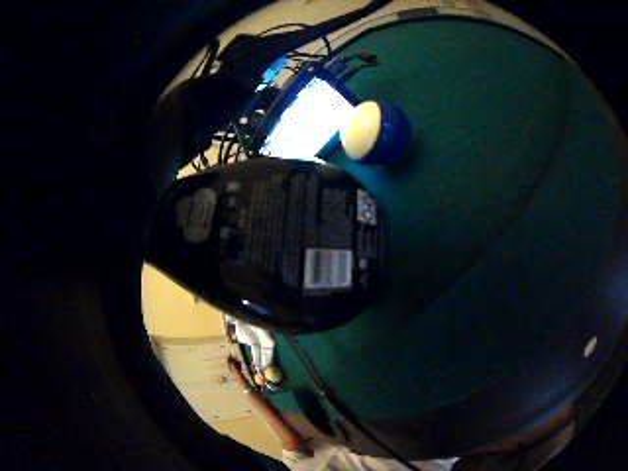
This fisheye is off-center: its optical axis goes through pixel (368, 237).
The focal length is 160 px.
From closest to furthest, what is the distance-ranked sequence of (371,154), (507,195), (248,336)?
1. (507,195)
2. (371,154)
3. (248,336)

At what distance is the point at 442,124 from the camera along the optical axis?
0.13 m

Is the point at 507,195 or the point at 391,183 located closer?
the point at 507,195

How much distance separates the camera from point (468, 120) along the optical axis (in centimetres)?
10.9

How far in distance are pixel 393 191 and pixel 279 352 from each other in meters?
0.40

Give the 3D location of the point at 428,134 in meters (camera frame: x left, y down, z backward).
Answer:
(-0.061, -0.105, -0.134)

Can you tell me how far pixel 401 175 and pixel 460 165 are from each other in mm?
58

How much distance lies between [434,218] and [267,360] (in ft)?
1.41

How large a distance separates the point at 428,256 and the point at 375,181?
0.327ft

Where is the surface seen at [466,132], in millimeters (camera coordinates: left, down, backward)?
(-91, -99, -110)

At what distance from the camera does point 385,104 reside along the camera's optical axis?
0.11 m

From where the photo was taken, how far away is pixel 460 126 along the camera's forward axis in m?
0.11

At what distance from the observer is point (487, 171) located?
0.320 ft

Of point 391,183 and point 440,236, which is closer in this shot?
point 440,236

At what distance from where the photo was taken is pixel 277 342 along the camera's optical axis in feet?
0.88

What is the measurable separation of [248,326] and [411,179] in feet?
1.42

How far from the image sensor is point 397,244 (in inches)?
5.56

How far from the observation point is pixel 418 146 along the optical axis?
14.0cm

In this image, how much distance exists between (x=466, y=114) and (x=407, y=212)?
0.410ft

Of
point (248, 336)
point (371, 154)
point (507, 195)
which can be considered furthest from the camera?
point (248, 336)

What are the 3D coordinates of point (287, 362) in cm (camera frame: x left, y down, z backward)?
(16.8, 25.9, -23.9)

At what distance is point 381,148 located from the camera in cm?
12.0

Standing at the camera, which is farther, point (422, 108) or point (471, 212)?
point (422, 108)
